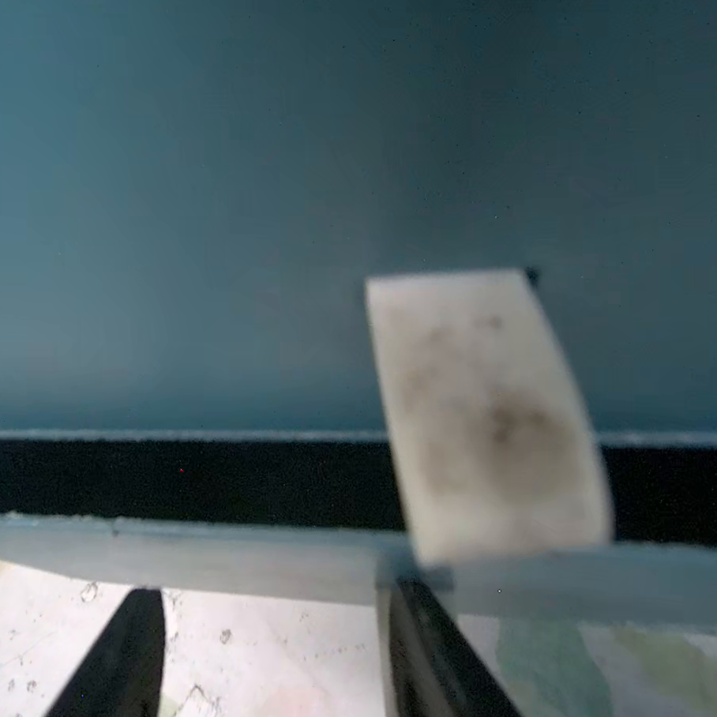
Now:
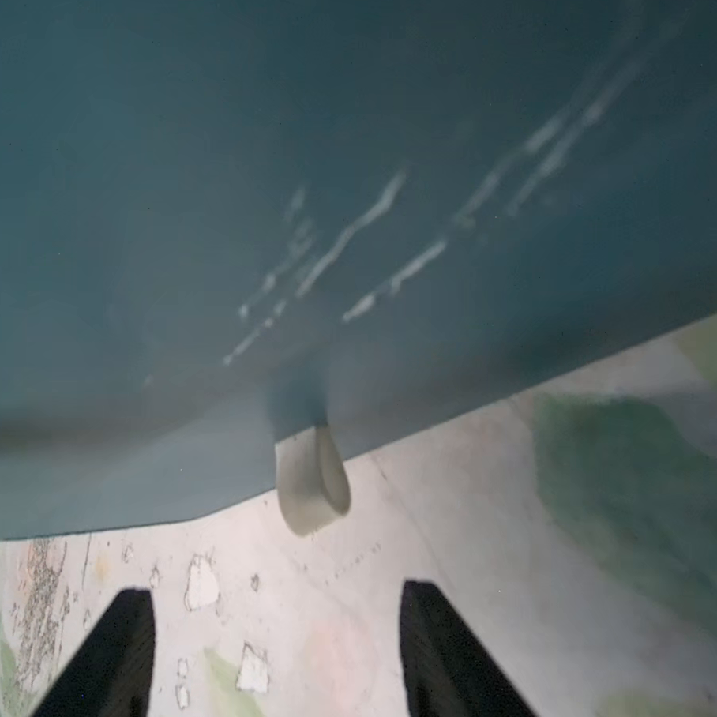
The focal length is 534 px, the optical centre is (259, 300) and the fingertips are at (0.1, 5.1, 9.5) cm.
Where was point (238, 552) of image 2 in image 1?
[213, 604]
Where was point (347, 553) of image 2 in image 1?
[331, 642]
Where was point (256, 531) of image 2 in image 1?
[241, 593]
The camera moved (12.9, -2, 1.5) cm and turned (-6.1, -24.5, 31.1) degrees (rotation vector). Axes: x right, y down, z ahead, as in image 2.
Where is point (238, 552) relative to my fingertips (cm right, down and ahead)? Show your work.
Same point in image 1: (213, 604)
Lens distortion: small
Without the rotation = (213, 604) rotated by (6.1, 24.5, -31.1) degrees = (599, 481)
Shift in x = 599 - 238 = 361 px
Pixels from centre = 599 - 259 = 340 px
Depth = (focal length · move right - pixels from centre · move ahead) / shift = (534 · 12.9 - 340 · 1.5) / 361 = (6888.6 - 510) / 361 = 6378.6 / 361 = 17.7 cm
Right of the camera ≈ -0.7 cm
Down from the camera ≈ 7.8 cm
Offset = (right, down, depth) - fingertips = (-0.7, 7.8, 17.7) - (0.1, 5.1, 9.5) = (-0.8, 2.7, 8.2) cm
Between the fingers? no
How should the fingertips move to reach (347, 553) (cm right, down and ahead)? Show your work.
Same point in image 1: (331, 642)
Lens distortion: small
Without the rotation = (331, 642) rotated by (6.1, 24.5, -31.1) degrees = (769, 473)
Shift in x = 769 - 347 = 422 px
Pixels from centre = 769 - 259 = 510 px
Depth = (focal length · move right - pixels from centre · move ahead) / shift = (534 · 12.9 - 510 · 1.5) / 422 = (6888.6 - 765) / 422 = 6123.6 / 422 = 14.5 cm
Right of the camera ≈ 2.4 cm
Down from the camera ≈ 6.4 cm
Offset = (right, down, depth) - fingertips = (2.4, 6.4, 14.5) - (0.1, 5.1, 9.5) = (2.3, 1.3, 5.0) cm
Between the fingers? no
